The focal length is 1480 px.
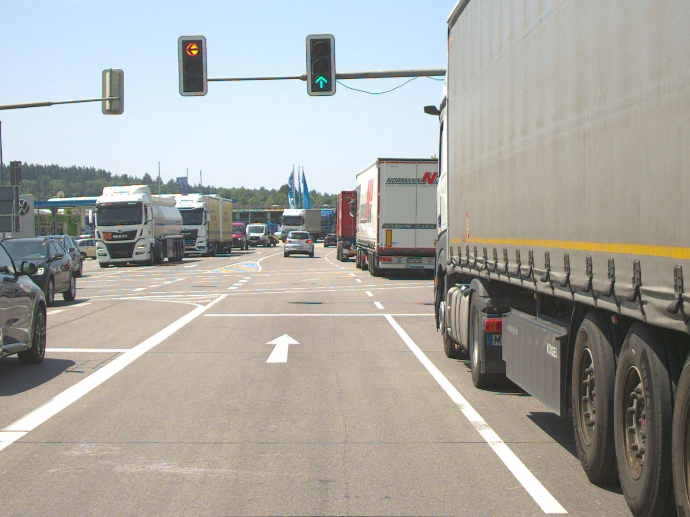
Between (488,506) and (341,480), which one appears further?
(341,480)

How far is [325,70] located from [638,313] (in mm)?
26021

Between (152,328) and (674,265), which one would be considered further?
(152,328)

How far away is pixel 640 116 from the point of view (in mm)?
7426

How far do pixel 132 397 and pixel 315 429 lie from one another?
9.52ft

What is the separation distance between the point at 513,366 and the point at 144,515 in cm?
615

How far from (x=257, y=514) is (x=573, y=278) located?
2.55 m

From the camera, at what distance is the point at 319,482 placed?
9203mm

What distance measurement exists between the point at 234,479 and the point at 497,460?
6.28ft

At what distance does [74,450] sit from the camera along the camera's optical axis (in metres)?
10.7

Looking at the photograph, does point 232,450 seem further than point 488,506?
Yes

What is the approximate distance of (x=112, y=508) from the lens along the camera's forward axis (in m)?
8.26

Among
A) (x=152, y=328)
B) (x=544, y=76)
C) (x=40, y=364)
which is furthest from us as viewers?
(x=152, y=328)

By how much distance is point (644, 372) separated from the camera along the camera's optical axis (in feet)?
26.6

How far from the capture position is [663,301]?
6713 mm

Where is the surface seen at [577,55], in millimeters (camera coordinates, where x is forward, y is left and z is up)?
(9222, -1450, 1258)

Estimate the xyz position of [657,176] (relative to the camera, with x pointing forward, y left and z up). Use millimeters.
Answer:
(7021, -1478, 387)

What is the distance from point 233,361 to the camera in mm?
17970

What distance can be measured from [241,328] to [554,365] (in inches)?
556

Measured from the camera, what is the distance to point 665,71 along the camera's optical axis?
274 inches

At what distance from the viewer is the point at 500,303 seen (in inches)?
537

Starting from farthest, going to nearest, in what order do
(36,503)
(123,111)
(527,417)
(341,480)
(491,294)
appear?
(123,111), (491,294), (527,417), (341,480), (36,503)

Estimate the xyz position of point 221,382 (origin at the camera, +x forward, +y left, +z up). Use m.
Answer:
(15.53, 1.30, -1.30)
